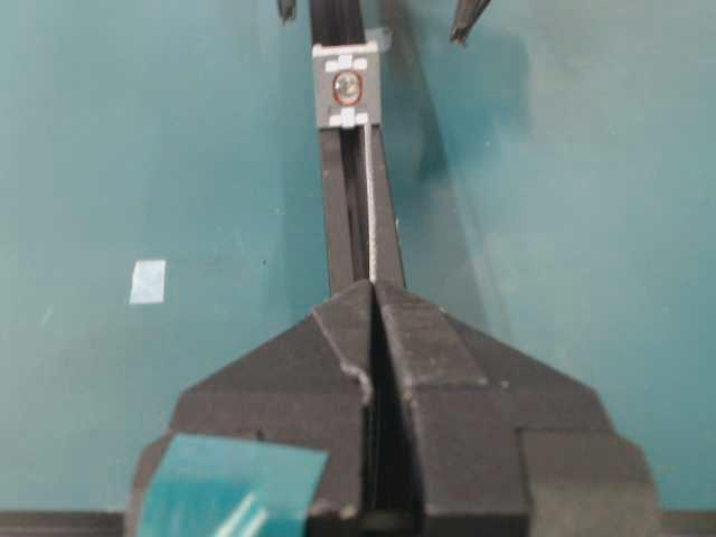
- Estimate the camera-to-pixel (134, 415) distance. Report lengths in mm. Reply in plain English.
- In this image, the depth of pixel (134, 415) is roughly 206 millimeters.
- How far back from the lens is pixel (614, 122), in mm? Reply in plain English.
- Pixel (614, 122) appears at a camera distance of 286 millimeters.
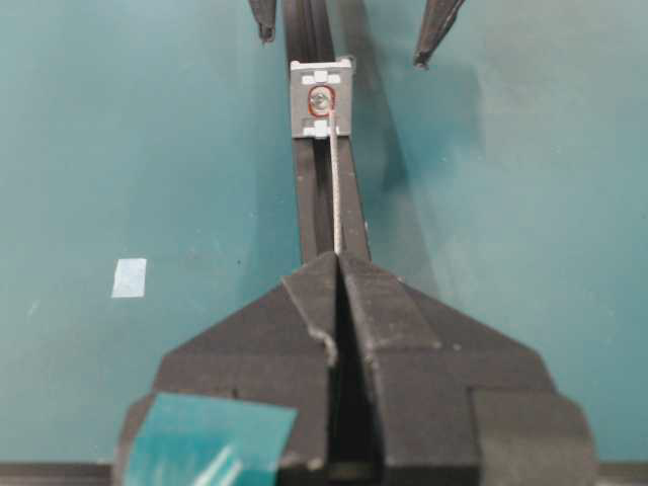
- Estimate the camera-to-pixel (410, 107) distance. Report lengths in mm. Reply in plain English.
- In this image, the depth of pixel (410, 107) is roughly 299 millimeters.
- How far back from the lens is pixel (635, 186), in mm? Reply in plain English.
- Pixel (635, 186) appears at a camera distance of 265 millimeters.
